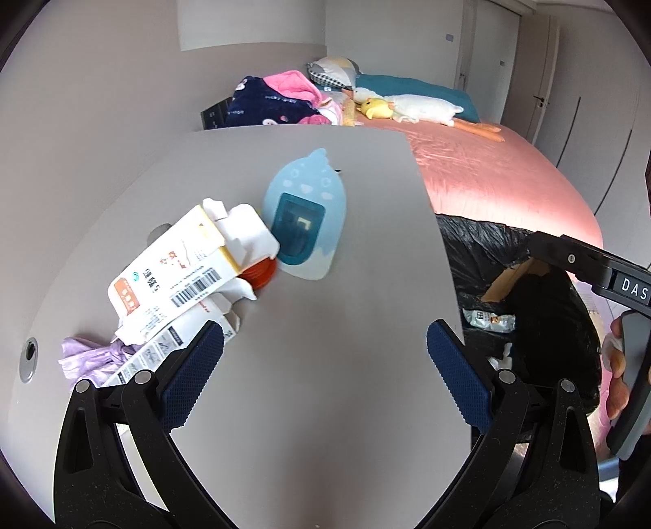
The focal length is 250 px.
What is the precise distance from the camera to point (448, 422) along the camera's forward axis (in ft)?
0.430

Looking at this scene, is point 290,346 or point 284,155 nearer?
point 290,346

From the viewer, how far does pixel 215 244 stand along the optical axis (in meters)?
0.166

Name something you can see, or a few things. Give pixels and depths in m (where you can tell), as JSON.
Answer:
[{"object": "crumpled purple bag", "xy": [90, 358]}, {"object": "orange cap", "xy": [261, 273], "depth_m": 0.191}, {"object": "light blue clock", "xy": [305, 216], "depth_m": 0.201}]

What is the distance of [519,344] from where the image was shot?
1.375 feet

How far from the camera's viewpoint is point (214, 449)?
0.117m

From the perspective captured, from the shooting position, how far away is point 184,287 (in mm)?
137

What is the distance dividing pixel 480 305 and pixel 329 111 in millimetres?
847

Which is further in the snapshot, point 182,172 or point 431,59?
point 431,59

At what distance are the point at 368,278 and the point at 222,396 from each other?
15.1cm

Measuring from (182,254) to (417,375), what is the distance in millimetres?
191

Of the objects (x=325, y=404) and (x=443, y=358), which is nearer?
(x=443, y=358)

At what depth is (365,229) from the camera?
0.256m

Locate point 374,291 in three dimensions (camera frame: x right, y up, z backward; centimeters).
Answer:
(3.9, -2.6, -20.5)

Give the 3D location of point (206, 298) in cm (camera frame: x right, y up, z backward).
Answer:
(-8.2, -2.6, -15.5)

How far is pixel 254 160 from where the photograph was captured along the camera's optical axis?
362 millimetres

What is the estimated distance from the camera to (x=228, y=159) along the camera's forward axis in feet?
1.213

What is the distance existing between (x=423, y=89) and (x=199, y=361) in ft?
6.804
